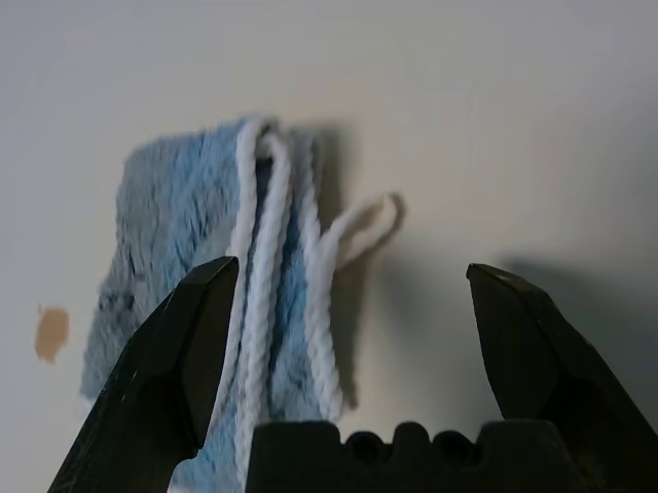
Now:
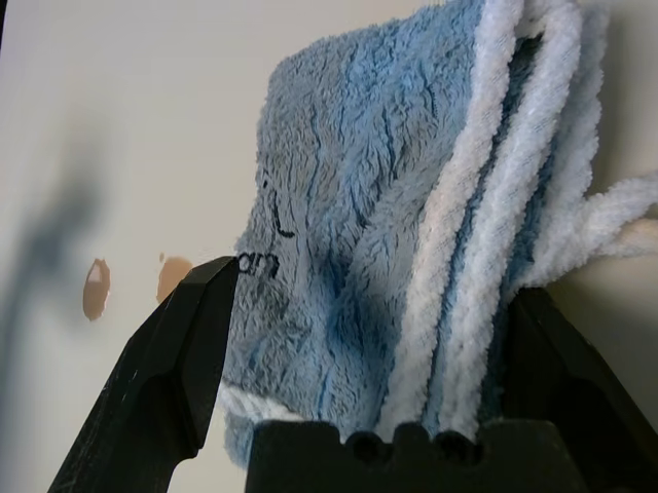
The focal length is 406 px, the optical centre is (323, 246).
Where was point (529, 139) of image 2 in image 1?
[269, 216]
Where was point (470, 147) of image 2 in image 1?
[244, 219]
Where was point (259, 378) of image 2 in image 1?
hidden
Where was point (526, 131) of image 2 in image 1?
[268, 212]
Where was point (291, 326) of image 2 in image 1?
hidden
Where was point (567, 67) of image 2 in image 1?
[287, 177]
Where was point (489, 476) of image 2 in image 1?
on the gripper
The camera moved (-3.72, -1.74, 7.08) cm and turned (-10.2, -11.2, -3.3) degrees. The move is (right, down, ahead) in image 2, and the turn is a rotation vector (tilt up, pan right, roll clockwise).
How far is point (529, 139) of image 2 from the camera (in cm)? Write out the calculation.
In image 1: (269, 216)
Lens distortion: small
Without the rotation = (269, 216) rotated by (10.2, 11.2, 3.3) degrees = (352, 141)
Disparity in x = 352 − 529 = -177 px
Pixels from centre = 352 − 323 = 29 px
Depth = (focal length × move right − pixels from centre × move ahead) ÷ disparity = (406 × (-3.72) − 29 × 7.08) ÷ (-177) = (-1510.32 − 205.32) ÷ (-177) = -1715.64 ÷ (-177) = 9.7 cm
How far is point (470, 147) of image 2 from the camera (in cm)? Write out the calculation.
In image 1: (244, 219)
Lens distortion: small
Without the rotation = (244, 219) rotated by (10.2, 11.2, 3.3) degrees = (327, 143)
Disparity in x = 327 − 470 = -143 px
Pixels from centre = 327 − 323 = 4 px
Depth = (focal length × move right − pixels from centre × move ahead) ÷ disparity = (406 × (-3.72) − 4 × 7.08) ÷ (-143) = (-1510.32 − 28.32) ÷ (-143) = -1538.64 ÷ (-143) = 10.8 cm
